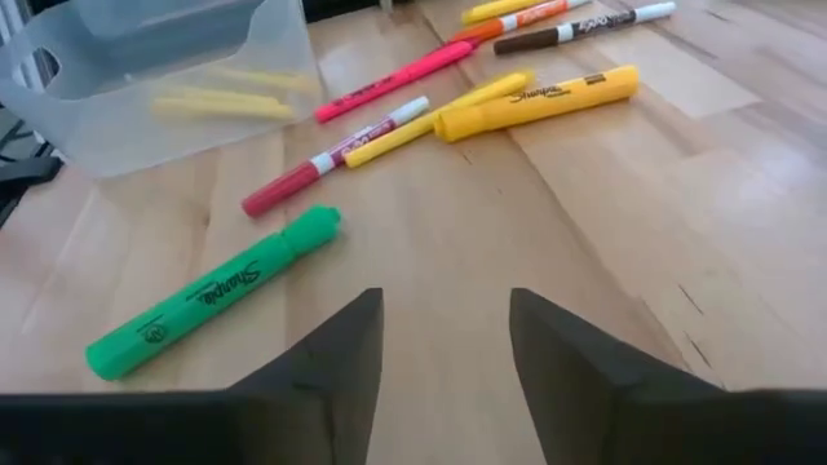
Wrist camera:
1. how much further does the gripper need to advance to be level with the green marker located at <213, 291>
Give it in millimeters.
About 69 mm
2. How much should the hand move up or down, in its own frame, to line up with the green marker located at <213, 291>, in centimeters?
Down by 3.3 cm
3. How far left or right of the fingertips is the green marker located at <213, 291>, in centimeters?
Left by 9.8 cm
